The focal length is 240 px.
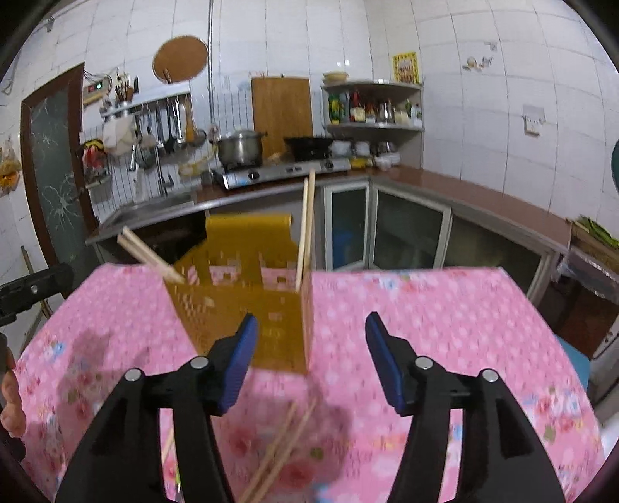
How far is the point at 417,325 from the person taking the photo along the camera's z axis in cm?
31.7

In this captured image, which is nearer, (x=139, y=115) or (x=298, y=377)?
(x=298, y=377)

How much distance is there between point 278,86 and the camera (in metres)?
1.333

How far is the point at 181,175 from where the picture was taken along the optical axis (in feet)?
4.153

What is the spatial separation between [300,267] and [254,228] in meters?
0.073

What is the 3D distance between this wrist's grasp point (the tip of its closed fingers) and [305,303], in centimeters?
10.2

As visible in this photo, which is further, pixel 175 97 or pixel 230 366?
pixel 175 97

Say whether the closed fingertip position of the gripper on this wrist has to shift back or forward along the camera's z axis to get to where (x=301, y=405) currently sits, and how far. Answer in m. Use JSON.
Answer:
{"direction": "forward", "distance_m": 0.093}

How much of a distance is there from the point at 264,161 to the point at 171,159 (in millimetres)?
594

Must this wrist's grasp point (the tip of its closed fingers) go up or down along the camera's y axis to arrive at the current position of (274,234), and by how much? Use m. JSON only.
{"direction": "up", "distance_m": 0.059}

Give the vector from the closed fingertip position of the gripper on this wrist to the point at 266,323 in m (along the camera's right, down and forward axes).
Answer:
(-0.044, 0.031, 0.094)

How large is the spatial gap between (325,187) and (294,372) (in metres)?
1.069

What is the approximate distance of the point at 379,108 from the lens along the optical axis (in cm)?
142.1

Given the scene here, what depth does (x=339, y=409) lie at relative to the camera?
0.215 m

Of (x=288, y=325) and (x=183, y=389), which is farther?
(x=288, y=325)

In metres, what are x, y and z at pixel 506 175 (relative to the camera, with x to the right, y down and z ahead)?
(1.154, -0.462, 0.982)

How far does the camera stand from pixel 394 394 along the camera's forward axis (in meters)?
0.067

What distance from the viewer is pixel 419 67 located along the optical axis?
1.192m

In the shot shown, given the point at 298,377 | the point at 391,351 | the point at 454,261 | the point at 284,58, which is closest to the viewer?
the point at 391,351

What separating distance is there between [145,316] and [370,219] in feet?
4.249

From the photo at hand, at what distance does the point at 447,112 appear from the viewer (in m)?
1.184

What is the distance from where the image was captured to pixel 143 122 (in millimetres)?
1026

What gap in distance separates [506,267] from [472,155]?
2.725 feet

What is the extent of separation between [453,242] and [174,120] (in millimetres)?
1650

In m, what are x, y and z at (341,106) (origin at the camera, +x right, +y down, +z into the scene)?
(0.230, -1.093, 1.514)

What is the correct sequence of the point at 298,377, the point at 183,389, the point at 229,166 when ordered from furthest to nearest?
the point at 229,166, the point at 298,377, the point at 183,389

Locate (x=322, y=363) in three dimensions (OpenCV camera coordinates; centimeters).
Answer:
(1.5, 13.5, 27.2)
